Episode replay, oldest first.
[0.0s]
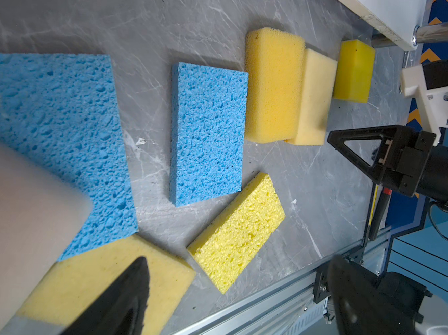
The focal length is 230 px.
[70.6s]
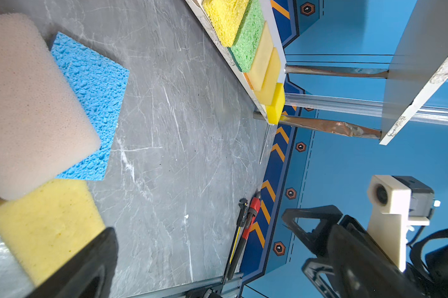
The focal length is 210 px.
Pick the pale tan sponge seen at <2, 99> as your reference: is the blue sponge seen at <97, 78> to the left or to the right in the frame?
right
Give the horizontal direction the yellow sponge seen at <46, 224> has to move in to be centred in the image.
right
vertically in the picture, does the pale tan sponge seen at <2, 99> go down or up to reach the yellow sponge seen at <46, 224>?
down
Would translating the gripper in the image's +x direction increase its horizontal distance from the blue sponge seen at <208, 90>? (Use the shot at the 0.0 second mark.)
yes
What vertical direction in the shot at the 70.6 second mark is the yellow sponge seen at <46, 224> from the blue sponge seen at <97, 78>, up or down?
down
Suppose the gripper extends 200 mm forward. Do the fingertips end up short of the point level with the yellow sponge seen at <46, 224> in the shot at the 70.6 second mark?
no
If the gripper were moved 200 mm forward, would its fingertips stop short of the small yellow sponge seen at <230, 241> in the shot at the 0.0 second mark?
no
